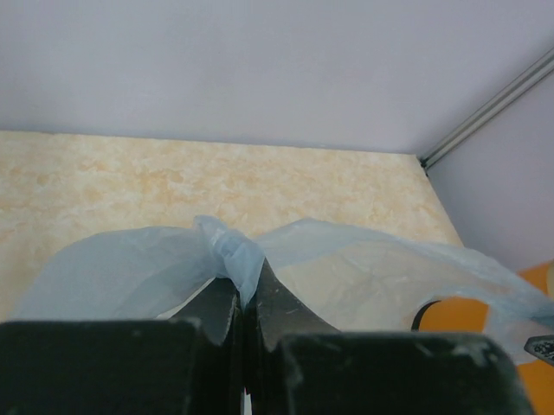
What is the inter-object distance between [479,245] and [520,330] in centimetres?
66.0

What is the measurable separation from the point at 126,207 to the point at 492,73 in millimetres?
753

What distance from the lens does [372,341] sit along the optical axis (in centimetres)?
3.5

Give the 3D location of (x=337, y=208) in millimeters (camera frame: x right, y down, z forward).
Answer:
(119, 3, 763)

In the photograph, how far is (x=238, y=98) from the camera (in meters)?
0.64

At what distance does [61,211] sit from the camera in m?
0.51

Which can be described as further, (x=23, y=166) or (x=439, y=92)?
(x=439, y=92)

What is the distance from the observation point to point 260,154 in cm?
74.6

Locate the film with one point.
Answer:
[230,252]

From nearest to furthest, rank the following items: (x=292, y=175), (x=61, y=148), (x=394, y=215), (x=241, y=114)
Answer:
(x=61, y=148)
(x=241, y=114)
(x=292, y=175)
(x=394, y=215)

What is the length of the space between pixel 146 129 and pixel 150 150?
36mm

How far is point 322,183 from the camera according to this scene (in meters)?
0.78

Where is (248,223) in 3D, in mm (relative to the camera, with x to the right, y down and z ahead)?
(-51, 28, 648)

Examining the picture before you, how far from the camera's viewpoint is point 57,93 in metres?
0.52

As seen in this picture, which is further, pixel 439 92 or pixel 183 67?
pixel 439 92

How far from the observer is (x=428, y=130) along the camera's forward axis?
91.4 cm

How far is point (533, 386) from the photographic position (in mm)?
500

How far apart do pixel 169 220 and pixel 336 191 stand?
360mm
